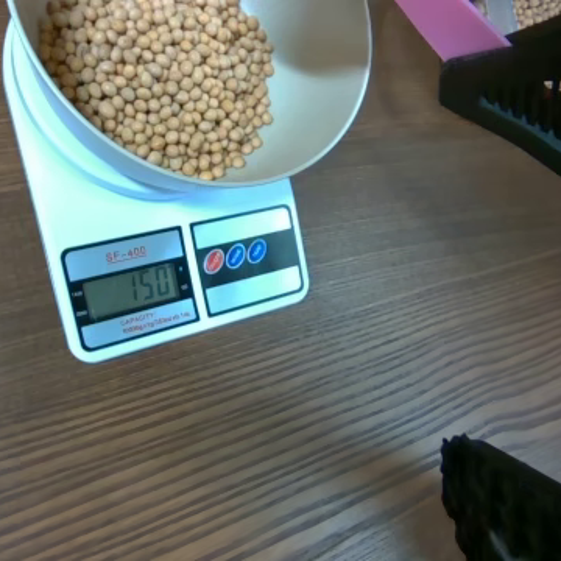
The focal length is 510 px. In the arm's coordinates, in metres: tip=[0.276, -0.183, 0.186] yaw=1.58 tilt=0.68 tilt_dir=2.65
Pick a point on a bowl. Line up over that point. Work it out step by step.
Bowl: pixel (318, 30)
Spot straight below the gripper: (88, 385)
Error right in the image ~ 0.103 m
Error up in the image ~ 0.190 m
Image right, in the arm's axes = (cos(yaw), sin(yaw)) = (cos(1.58), sin(1.58)) = (-0.009, 1.000)
Image up, in the arm's axes = (-sin(yaw), cos(yaw)) = (-1.000, -0.009)
Move = error right * image right + error up * image up = 0.103 * (-0.009, 1.000) + 0.190 * (-1.000, -0.009) = (-0.191, 0.101) m
Goal = tip + move = (0.276, -0.183) + (-0.191, 0.101) = (0.085, -0.082) m
Distance to move = sqrt((-0.191)**2 + 0.101**2) = 0.216 m
Lined up before moving (within 0.02 m)? 0.216 >= 0.02, so no
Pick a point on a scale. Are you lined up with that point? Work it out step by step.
Scale: pixel (173, 264)
Spot straight below the gripper: (88, 385)
Error right in the image ~ 0.042 m
Error up in the image ~ 0.068 m
Image right, in the arm's axes = (cos(yaw), sin(yaw)) = (cos(1.58), sin(1.58)) = (-0.009, 1.000)
Image up, in the arm's axes = (-sin(yaw), cos(yaw)) = (-1.000, -0.009)
Move = error right * image right + error up * image up = 0.042 * (-0.009, 1.000) + 0.068 * (-1.000, -0.009) = (-0.068, 0.041) m
Goal = tip + move = (0.276, -0.183) + (-0.068, 0.041) = (0.208, -0.142) m
Distance to move = sqrt((-0.068)**2 + 0.041**2) = 0.079 m
Lined up (within 0.02 m)? 0.079 >= 0.02, so no
